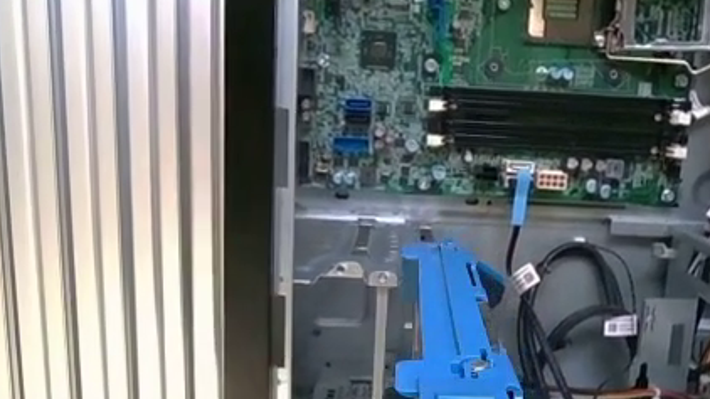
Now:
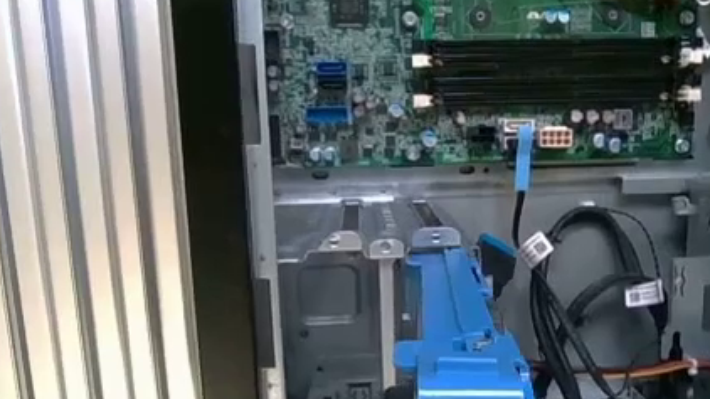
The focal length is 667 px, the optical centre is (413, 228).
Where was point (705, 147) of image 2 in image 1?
[690, 197]
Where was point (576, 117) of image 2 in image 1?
[572, 163]
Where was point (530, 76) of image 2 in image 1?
[534, 124]
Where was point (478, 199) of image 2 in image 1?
[480, 227]
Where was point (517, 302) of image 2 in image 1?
[506, 322]
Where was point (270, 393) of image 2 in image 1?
[278, 388]
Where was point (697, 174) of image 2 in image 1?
[680, 221]
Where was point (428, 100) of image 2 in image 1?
[440, 139]
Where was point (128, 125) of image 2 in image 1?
[178, 138]
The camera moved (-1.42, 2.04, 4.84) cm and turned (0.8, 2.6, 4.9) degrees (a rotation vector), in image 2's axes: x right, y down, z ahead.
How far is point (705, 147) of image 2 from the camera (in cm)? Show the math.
In image 1: (690, 197)
Lens distortion: small
With the camera's turn undone = (690, 197) rotated by (-0.8, -2.6, -4.9) degrees = (652, 185)
Disparity in x = 652 - 705 = -53 px
Pixels from centre = 652 - 413 = 239 px
Depth = (focal length × move right - pixels from centre × move ahead) / disparity = (667 × (-1.42) - 239 × 4.84) / (-53) = (-947.14 - 1156.76) / (-53) = -2103.9 / (-53) = 39.7 cm
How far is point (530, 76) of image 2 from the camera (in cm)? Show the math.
In image 1: (534, 124)
Lens distortion: small
With the camera's turn undone = (534, 124) rotated by (-0.8, -2.6, -4.9) degrees = (494, 126)
Disparity in y = 126 - 76 = 50 px
Pixels from centre = 126 - 228 = -102 px
Depth = (focal length × move down - pixels from centre × move ahead) / disparity = (667 × 2.04 - (-102) × 4.84) / 50 = (1360.68 - (-493.68)) / 50 = 1854.36 / 50 = 37.1 cm
